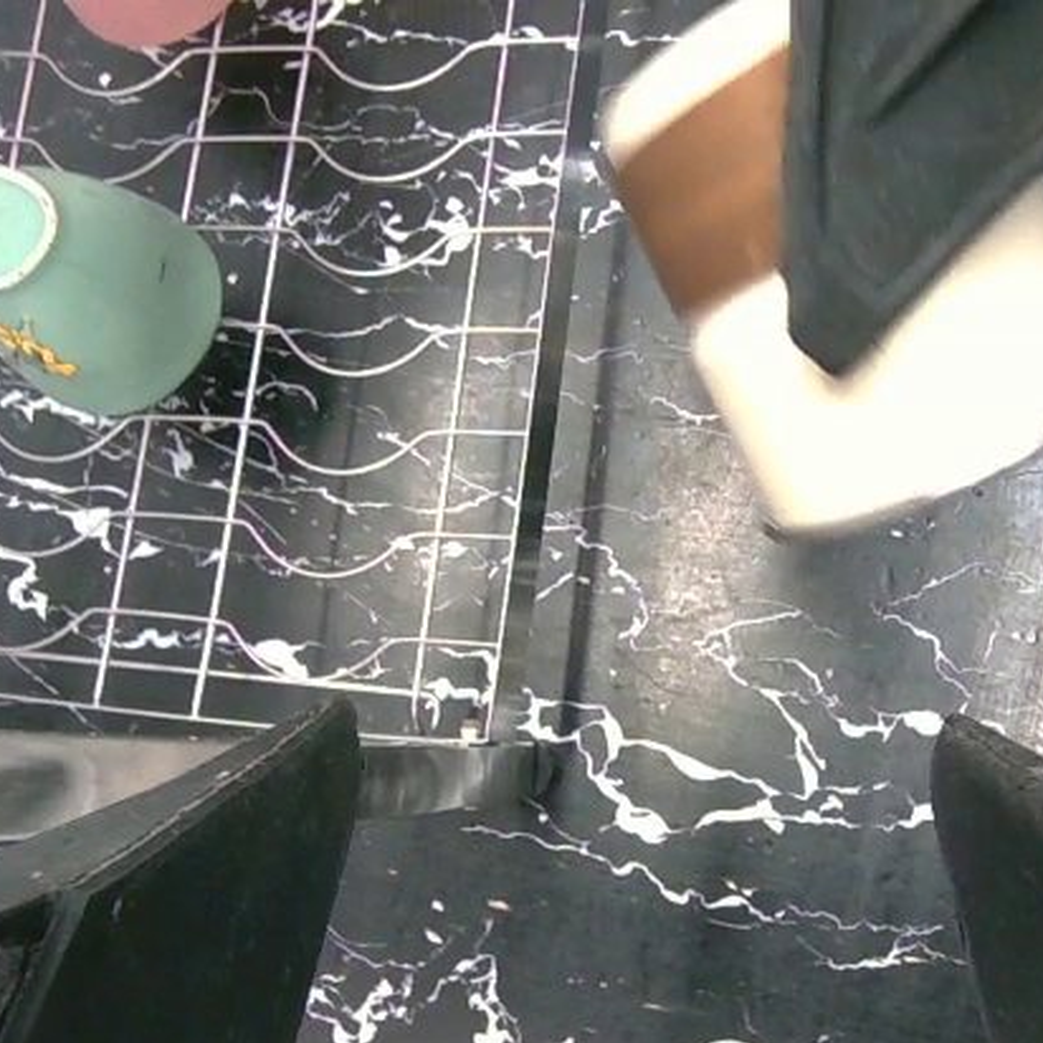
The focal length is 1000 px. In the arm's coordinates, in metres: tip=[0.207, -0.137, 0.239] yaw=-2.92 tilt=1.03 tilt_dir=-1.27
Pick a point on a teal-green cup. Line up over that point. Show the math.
Teal-green cup: at (77, 277)
Going straight down, the gripper lands at: (730, 759)
Error right in the picture ≈ -0.208 m
Error up in the picture ≈ 0.155 m
Picture right, in the arm's axes = (cos(yaw), sin(yaw)) = (cos(-2.92), sin(-2.92)) = (-0.976, -0.220)
Picture up, in the arm's axes = (-sin(yaw), cos(yaw)) = (0.220, -0.976)
Move = error right × picture right + error up × picture up = -0.208 × (-0.976, -0.220) + 0.155 × (0.220, -0.976) = (0.237, -0.106) m
Target = tip + move = (0.207, -0.137) + (0.237, -0.106) = (0.444, -0.243) m
Length of the move = √(0.237² + (-0.106)²) = 0.260 m
Lined up before moving (within 0.02 m)? 0.260 ≥ 0.02, so no
